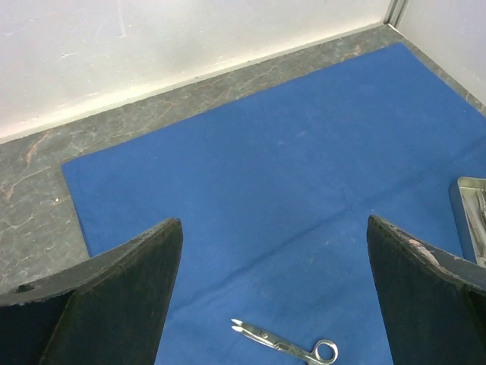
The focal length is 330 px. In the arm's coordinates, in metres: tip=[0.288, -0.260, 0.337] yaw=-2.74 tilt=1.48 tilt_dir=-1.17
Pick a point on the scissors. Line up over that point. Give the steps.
Scissors: at (255, 334)
Going straight down, the gripper lands at: (259, 339)
Offset right in the image ≈ -0.006 m
Offset up in the image ≈ 0.006 m
Image right, in the arm's axes = (cos(yaw), sin(yaw)) = (cos(-2.74), sin(-2.74)) = (-0.920, -0.391)
Image up, in the arm's axes = (-sin(yaw), cos(yaw)) = (0.391, -0.920)
Move = offset right * image right + offset up * image up = -0.006 * (-0.920, -0.391) + 0.006 * (0.391, -0.920) = (0.008, -0.003) m
New position = tip + move = (0.288, -0.260) + (0.008, -0.003) = (0.296, -0.263) m
Length of the move = sqrt(0.008^2 + (-0.003)^2) = 0.009 m
Lined up already (within 0.02 m)? 0.009 < 0.02, so yes
